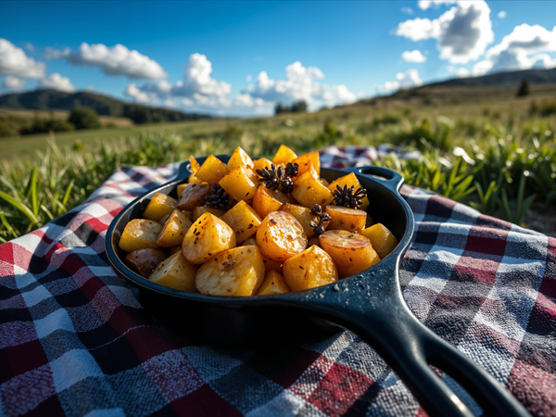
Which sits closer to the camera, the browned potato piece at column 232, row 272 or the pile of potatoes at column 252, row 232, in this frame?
the browned potato piece
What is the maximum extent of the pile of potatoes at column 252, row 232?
22.0 cm
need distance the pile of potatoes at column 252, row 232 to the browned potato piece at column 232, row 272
5.9 cm
